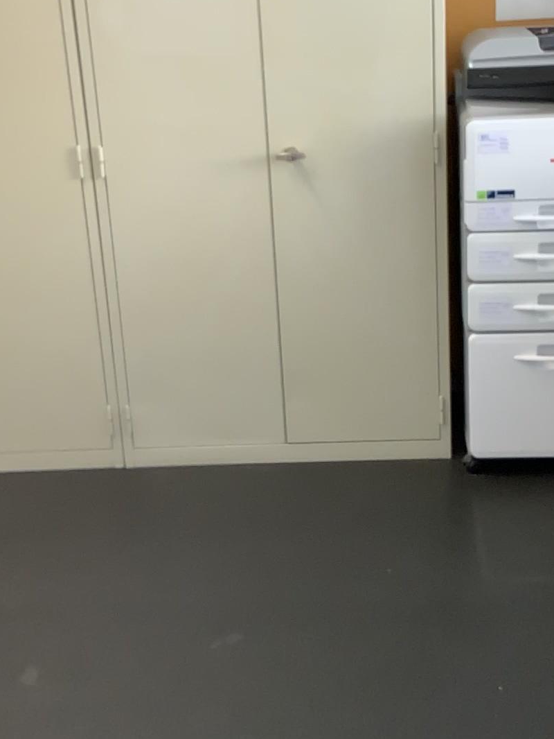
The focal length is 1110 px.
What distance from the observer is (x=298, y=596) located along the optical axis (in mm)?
2772

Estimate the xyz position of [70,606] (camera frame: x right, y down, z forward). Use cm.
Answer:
(-50, 57, 280)

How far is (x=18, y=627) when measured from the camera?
2738 millimetres

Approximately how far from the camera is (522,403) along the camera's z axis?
3175mm

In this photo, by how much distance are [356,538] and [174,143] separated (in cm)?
118

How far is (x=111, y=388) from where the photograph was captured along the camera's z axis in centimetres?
339

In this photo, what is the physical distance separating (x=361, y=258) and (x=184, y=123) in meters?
0.63

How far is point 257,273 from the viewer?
322 cm

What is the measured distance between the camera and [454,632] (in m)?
2.60

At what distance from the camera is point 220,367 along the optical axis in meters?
3.34

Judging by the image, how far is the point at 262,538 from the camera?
119 inches

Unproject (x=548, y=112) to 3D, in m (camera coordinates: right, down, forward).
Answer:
(0.73, -0.69, 2.92)

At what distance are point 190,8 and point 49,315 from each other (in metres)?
1.00

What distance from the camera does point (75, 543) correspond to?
307cm

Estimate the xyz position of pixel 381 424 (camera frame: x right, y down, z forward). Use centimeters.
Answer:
(32, 16, 338)
